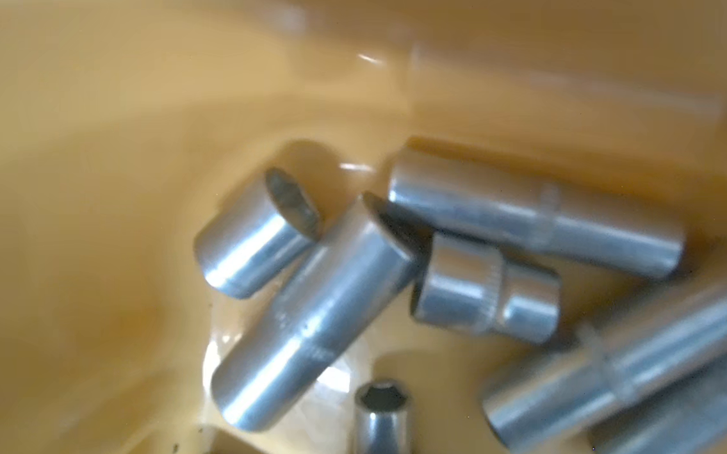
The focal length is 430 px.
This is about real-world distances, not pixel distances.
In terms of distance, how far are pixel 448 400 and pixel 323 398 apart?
0.090ft

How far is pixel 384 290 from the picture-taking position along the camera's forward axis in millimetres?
74

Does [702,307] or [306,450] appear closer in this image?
[702,307]

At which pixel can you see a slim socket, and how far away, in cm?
(382, 418), 8.3 cm

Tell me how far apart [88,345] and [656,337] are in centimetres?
9.8

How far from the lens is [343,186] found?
0.09 m

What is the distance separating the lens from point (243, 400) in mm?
82

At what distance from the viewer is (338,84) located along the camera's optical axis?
8.0 centimetres

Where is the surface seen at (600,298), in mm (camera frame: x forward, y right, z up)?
(79, 44, -12)

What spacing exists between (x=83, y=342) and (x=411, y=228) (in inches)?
2.39

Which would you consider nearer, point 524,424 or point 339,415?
point 524,424

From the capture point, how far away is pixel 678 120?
0.07m

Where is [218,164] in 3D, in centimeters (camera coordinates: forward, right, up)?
(8.5, -2.8, 1.1)

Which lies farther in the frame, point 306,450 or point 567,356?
point 306,450

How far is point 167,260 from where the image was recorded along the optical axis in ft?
0.29

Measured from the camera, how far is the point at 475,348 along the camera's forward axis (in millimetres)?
87

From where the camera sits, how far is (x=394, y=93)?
0.08 metres

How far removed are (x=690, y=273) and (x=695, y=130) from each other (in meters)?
0.02
